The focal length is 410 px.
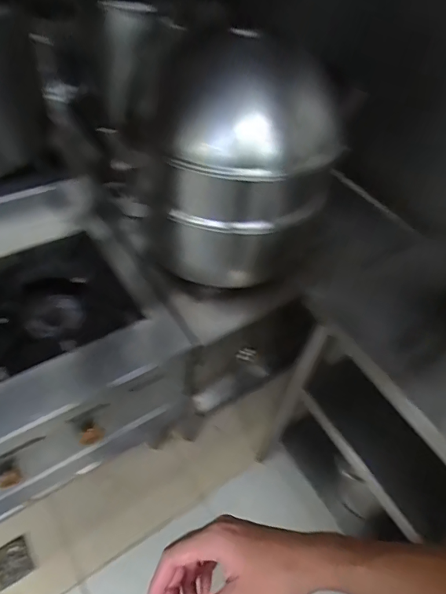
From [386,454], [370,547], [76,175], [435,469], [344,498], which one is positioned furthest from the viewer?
[344,498]

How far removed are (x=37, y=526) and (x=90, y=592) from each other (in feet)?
0.79

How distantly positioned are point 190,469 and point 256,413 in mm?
290

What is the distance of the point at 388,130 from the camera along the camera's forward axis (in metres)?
0.90

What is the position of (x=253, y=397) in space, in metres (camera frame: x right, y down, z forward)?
(0.102, 0.336, 1.375)

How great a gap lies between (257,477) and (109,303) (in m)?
0.83

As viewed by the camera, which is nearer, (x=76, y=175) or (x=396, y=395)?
(x=396, y=395)

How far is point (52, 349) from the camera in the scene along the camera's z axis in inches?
29.48

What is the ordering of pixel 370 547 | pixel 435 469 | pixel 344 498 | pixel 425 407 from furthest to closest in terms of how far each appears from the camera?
pixel 344 498 → pixel 435 469 → pixel 425 407 → pixel 370 547

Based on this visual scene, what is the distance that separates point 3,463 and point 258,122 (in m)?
0.75

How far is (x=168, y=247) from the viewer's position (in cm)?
83.7

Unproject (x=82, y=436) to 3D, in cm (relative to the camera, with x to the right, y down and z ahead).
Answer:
(-27.6, 27.3, 80.8)

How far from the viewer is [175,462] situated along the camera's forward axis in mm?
1376

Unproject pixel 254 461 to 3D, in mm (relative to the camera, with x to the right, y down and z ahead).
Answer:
(104, 543, 1361)

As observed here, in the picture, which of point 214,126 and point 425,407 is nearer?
point 425,407

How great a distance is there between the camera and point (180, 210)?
730 millimetres

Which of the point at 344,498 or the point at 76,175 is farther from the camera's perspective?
the point at 344,498

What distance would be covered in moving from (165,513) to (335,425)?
0.69 metres

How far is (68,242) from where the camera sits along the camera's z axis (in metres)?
0.95

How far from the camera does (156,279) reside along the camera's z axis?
883 mm

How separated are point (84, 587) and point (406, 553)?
3.654ft

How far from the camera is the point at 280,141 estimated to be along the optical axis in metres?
0.71

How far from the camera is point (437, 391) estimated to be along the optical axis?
659 millimetres
